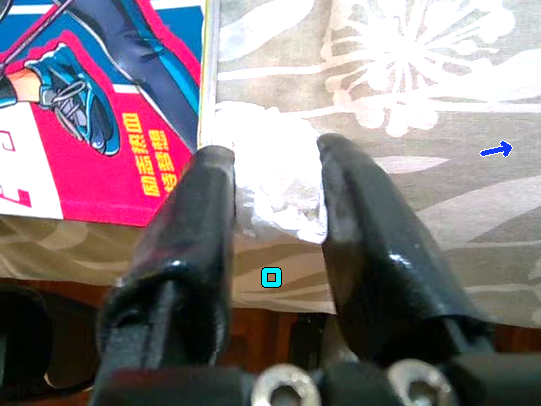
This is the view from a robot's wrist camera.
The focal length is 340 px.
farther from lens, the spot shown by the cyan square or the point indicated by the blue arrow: the spot shown by the cyan square
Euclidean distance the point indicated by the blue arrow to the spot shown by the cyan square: 90 millimeters
